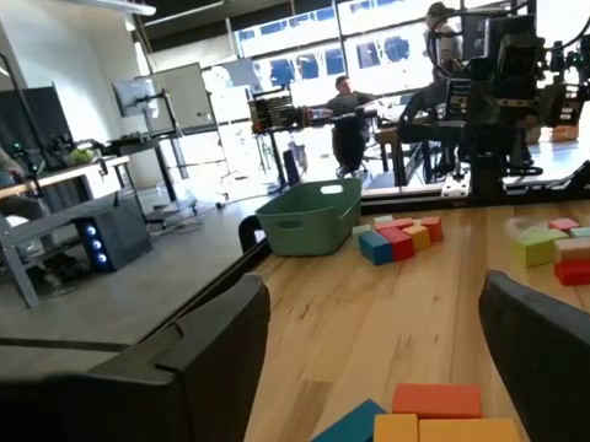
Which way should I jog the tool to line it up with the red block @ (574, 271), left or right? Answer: right
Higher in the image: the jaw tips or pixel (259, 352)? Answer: the jaw tips
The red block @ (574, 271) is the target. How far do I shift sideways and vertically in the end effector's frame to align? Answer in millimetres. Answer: 242 mm right, 135 mm down
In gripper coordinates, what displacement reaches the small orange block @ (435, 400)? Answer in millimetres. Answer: 60 mm right, 160 mm down, 127 mm forward
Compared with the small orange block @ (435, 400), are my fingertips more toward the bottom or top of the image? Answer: top
